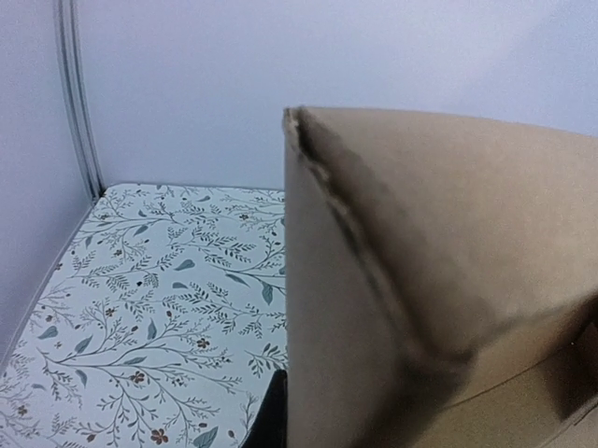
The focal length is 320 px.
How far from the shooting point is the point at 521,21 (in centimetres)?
40.4

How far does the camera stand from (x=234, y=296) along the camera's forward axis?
16.42 inches

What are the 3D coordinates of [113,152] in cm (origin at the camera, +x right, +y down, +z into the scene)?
(-36.4, -13.3, 55.6)

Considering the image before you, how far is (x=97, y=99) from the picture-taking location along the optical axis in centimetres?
48.5

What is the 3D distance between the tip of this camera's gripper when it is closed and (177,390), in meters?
0.283

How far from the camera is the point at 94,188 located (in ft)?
1.902

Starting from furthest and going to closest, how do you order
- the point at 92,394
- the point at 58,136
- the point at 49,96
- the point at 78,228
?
1. the point at 78,228
2. the point at 58,136
3. the point at 49,96
4. the point at 92,394

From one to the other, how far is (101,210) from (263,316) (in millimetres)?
375

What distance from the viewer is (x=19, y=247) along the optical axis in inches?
14.22

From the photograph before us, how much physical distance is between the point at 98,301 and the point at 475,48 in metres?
0.726

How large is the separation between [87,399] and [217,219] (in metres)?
0.352

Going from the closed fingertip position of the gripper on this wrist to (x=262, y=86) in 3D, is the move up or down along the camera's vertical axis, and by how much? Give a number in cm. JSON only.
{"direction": "up", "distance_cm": 27.5}

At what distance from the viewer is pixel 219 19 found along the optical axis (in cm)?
42.3

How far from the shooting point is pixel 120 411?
0.880 feet

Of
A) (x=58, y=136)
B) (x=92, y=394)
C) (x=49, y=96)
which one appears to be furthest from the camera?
(x=58, y=136)

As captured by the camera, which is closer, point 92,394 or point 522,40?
point 92,394

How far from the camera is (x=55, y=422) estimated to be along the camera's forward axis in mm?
234

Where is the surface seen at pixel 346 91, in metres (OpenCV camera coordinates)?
(0.084, -0.218, 0.506)

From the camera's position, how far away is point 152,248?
0.466m

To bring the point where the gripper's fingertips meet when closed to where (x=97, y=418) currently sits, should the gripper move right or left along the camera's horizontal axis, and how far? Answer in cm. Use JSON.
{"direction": "left", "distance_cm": 21.7}

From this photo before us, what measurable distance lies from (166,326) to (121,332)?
0.200 ft

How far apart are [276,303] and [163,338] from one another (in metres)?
0.155

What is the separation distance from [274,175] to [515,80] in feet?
1.695

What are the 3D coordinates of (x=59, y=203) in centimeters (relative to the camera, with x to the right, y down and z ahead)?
(-43.4, -2.9, 47.4)

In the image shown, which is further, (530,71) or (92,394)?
(530,71)

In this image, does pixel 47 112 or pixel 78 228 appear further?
pixel 78 228

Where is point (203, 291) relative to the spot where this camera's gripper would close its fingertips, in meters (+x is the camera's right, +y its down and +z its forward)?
(-0.128, 0.046, 0.324)
